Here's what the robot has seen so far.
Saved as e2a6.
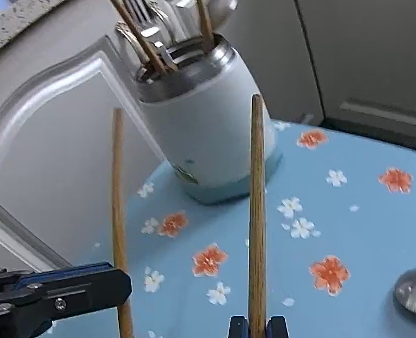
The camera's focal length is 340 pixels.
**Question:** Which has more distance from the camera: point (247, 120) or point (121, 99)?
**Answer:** point (121, 99)

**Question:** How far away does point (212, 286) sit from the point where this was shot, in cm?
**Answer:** 23.2

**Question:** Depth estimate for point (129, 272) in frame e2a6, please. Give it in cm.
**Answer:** 27.4

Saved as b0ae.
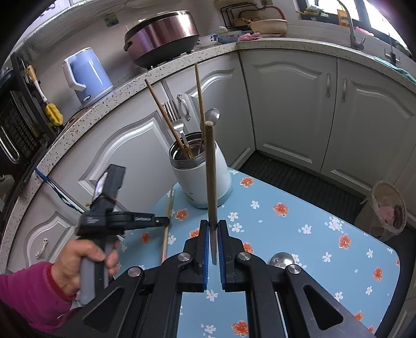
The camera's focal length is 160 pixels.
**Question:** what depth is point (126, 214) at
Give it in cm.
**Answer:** 19.9

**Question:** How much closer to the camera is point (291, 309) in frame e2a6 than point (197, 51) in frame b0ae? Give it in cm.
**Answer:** 21.3

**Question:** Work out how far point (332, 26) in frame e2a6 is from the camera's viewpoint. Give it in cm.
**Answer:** 73.6

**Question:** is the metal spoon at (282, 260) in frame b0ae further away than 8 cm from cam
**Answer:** yes

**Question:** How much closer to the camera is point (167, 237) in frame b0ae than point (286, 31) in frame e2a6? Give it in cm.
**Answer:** 46.7

